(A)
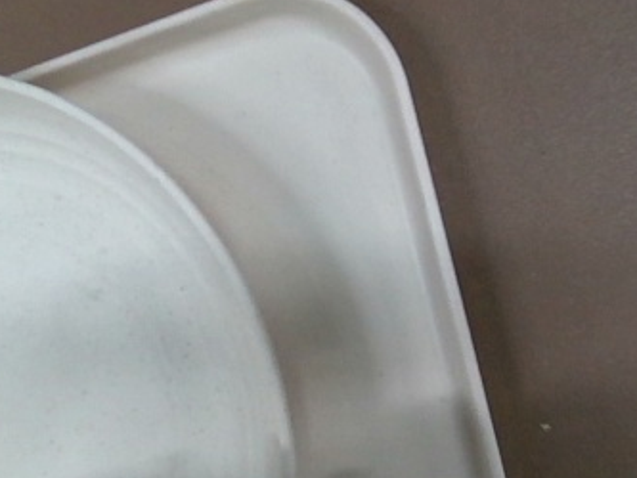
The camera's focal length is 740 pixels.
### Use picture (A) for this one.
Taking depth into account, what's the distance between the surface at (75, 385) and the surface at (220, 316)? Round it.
Around 5 centimetres, point to point.

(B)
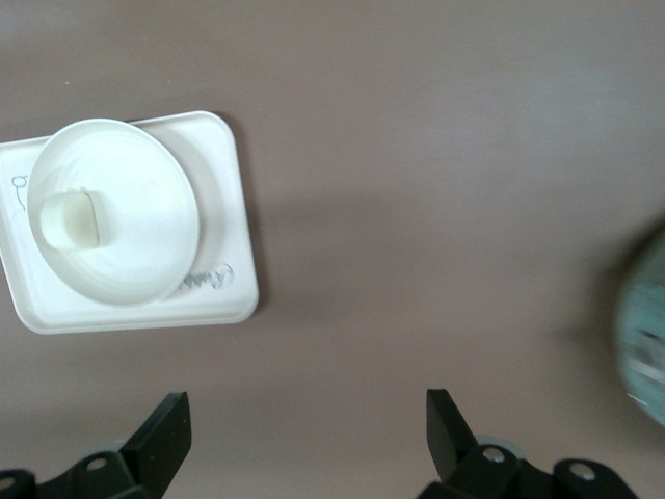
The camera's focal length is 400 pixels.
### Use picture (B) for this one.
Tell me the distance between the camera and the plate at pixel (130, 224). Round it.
Somewhere near 43 centimetres.

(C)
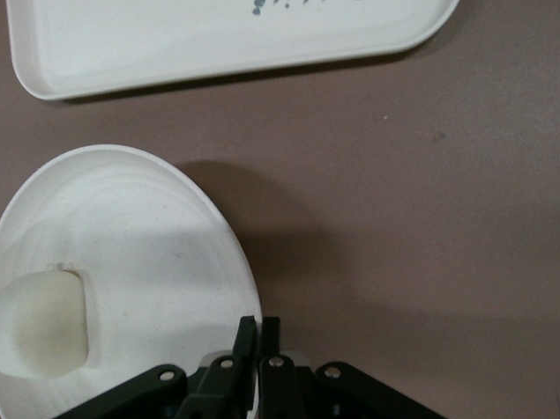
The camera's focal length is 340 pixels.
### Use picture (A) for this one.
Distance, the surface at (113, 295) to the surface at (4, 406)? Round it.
5 centimetres or so.

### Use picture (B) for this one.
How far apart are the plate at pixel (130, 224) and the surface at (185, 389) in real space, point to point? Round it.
20 centimetres or so.

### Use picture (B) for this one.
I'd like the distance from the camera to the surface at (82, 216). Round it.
Close to 41 centimetres.

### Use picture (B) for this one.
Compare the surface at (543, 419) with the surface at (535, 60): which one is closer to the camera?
Looks like the surface at (535, 60).

